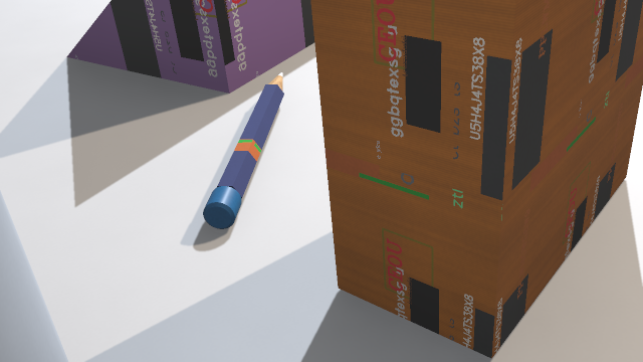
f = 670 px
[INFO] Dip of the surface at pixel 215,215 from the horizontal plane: 90 degrees
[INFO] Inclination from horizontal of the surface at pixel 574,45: 90 degrees
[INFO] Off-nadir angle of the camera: 58 degrees
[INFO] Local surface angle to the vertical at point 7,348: 0 degrees
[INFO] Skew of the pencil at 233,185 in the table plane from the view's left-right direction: 83 degrees
